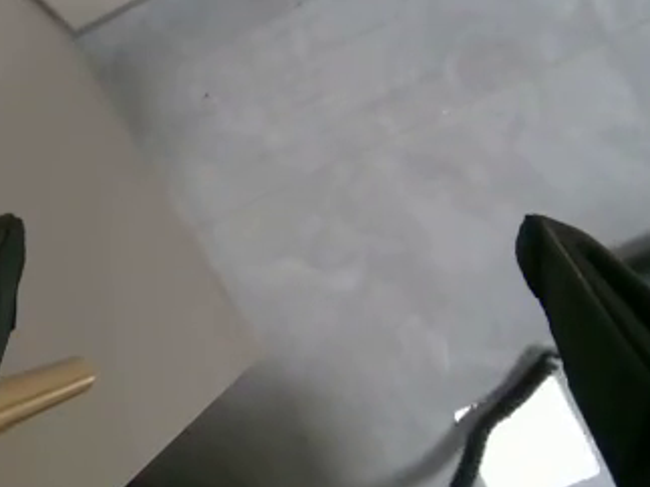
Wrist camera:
- Work out how far the spot at (276, 296) is from the camera's viewpoint. I need it in inches. Leave out the unit.
= 30.6
- How far off is the spot at (506, 296) from whoever took this picture (inches)? Leave out the unit.
= 30.6
- Need depth of the spot at (578, 184) from the camera. I need it in inches. Leave out the unit.
= 30.6
- Give me the depth of the spot at (564, 129). I need it in inches. Leave out the unit.
= 30.6
- What depth would a depth sensor at the camera report for the spot at (504, 53) (inches)? Leave out the unit.
= 30.8
- How much distance separates the camera from the spot at (532, 377) (inches)? Leave out the unit.
= 30.1
